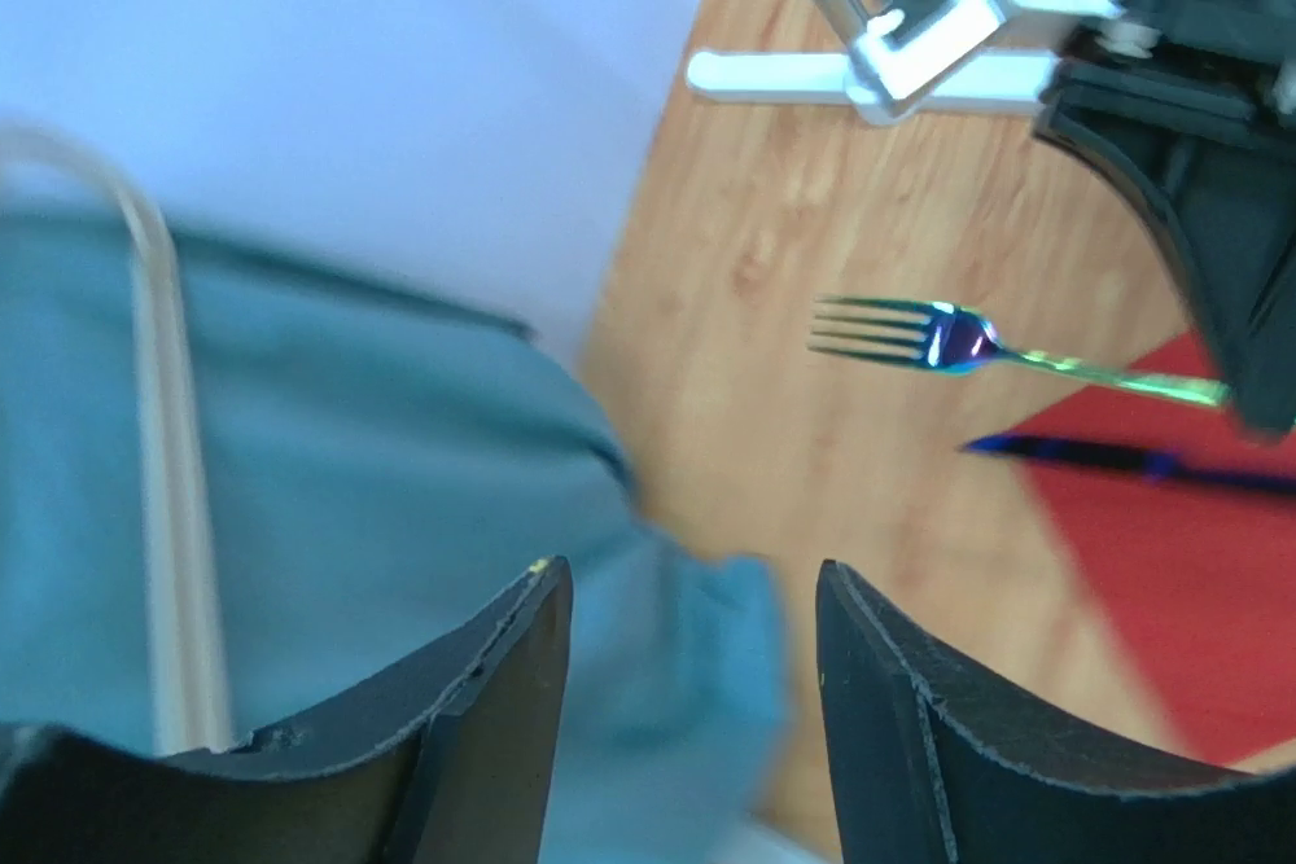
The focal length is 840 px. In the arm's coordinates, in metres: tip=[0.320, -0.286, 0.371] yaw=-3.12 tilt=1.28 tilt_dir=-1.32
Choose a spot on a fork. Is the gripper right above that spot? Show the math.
Fork: pixel (946, 340)
Spot straight below the gripper: (1133, 697)
Error right in the picture: about -0.001 m
Error up in the picture: about 0.107 m
Picture right, in the arm's axes = (cos(yaw), sin(yaw)) = (cos(-3.12), sin(-3.12)) = (-1.000, -0.022)
Picture up, in the arm's axes = (-sin(yaw), cos(yaw)) = (0.022, -1.000)
Move = error right * picture right + error up * picture up = -0.001 * (-1.000, -0.022) + 0.107 * (0.022, -1.000) = (0.003, -0.107) m
Target = tip + move = (0.320, -0.286) + (0.003, -0.107) = (0.323, -0.393) m
Distance to move = sqrt(0.003^2 + (-0.107)^2) = 0.107 m
Lined up (within 0.02 m)? 0.107 >= 0.02, so no
